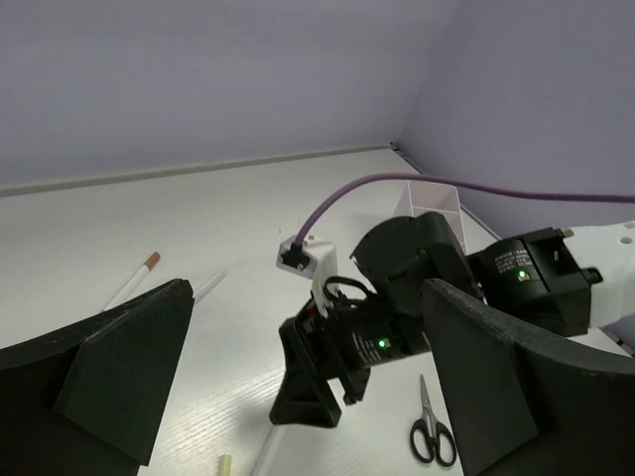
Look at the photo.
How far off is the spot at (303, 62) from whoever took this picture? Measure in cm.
Around 75.2 cm.
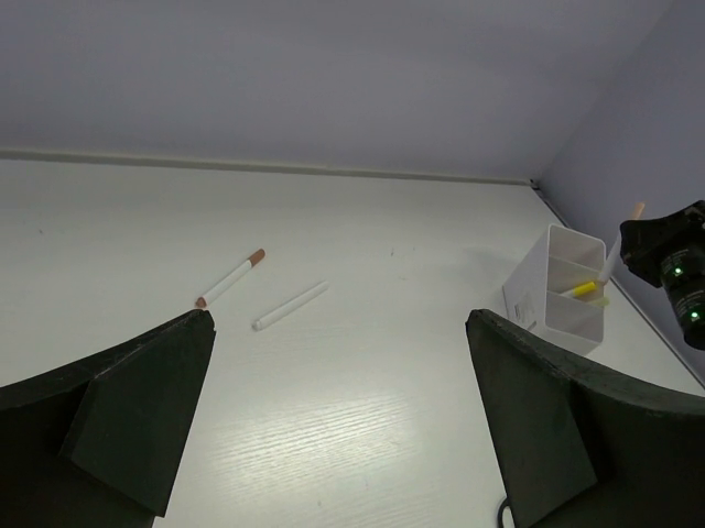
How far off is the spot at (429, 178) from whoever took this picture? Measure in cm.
Around 88.4 cm.
